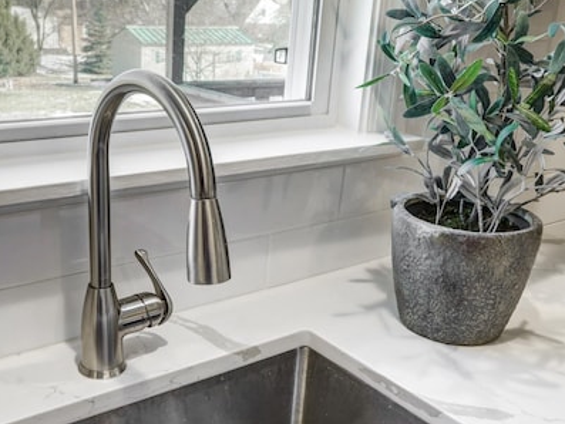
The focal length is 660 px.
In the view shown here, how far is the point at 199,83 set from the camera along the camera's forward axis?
1.08 metres

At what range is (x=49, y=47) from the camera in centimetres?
90

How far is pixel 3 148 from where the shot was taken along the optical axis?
2.85ft

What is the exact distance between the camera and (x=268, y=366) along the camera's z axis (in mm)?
956

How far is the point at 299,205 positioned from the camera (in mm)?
1096

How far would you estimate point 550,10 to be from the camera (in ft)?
4.50

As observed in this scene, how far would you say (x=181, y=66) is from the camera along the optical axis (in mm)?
1050

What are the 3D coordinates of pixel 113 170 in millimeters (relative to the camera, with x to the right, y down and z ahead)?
(-226, -56, 873)

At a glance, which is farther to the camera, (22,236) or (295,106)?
(295,106)

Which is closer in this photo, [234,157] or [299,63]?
[234,157]

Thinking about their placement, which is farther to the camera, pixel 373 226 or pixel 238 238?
pixel 373 226

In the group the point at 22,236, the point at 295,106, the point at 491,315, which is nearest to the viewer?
the point at 22,236

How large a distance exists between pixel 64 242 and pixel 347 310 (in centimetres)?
46

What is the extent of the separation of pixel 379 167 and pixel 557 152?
1.72ft

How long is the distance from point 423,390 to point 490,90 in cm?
68

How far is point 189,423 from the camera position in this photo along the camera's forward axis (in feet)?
2.92

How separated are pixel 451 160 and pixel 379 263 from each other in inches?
13.3

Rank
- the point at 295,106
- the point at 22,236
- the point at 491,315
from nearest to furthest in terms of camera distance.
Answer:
the point at 22,236 → the point at 491,315 → the point at 295,106

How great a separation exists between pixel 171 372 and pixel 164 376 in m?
0.01

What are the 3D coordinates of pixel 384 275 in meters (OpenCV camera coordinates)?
(0.18, 0.11, 1.20)

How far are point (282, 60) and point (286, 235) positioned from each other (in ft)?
1.04

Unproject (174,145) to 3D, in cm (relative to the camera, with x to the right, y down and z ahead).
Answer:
(-17, -10, 101)

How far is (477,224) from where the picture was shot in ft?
3.28
